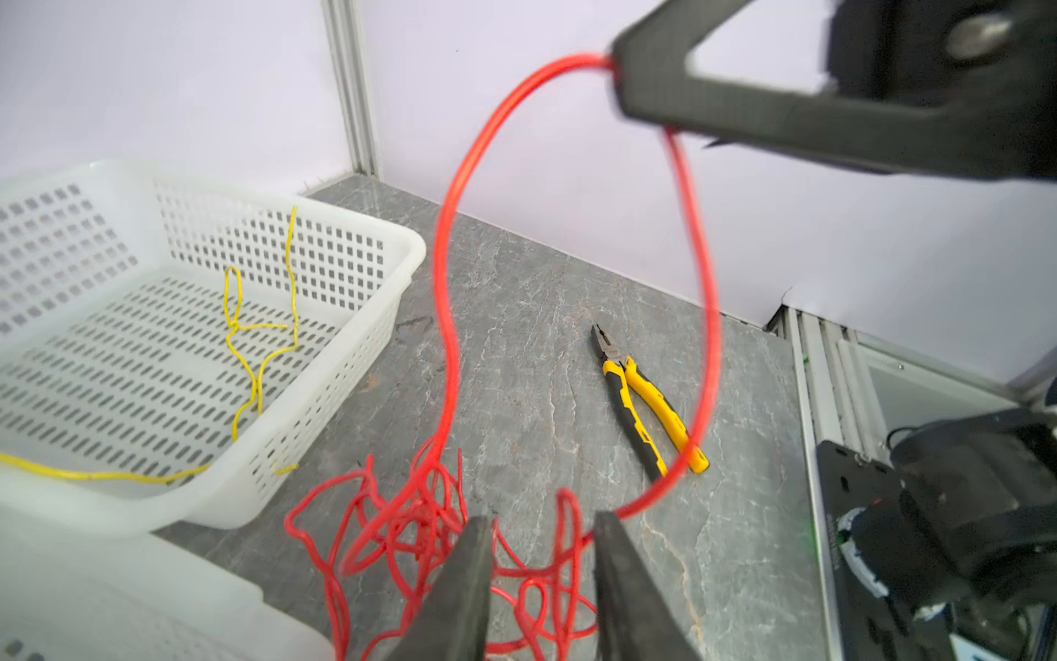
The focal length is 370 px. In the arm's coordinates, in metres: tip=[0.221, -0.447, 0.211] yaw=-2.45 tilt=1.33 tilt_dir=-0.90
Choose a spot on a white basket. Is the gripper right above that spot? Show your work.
White basket: at (123, 377)
Going straight down, the gripper lands: below the picture
Offset right in the picture: about -0.325 m
Offset up in the picture: about 0.174 m
Picture right, in the arm's axes = (cos(yaw), sin(yaw)) = (cos(-2.45), sin(-2.45)) = (-0.770, -0.638)
Picture up, in the arm's axes = (-sin(yaw), cos(yaw)) = (0.638, -0.770)
Move = offset right * picture right + offset up * picture up = -0.325 * (-0.770, -0.638) + 0.174 * (0.638, -0.770) = (0.361, 0.073) m
New position = tip + move = (0.221, -0.447) + (0.361, 0.073) = (0.582, -0.374) m
Distance to move = sqrt(0.361^2 + 0.073^2) = 0.368 m
Lined up (within 0.02 m)? 0.368 >= 0.02, so no
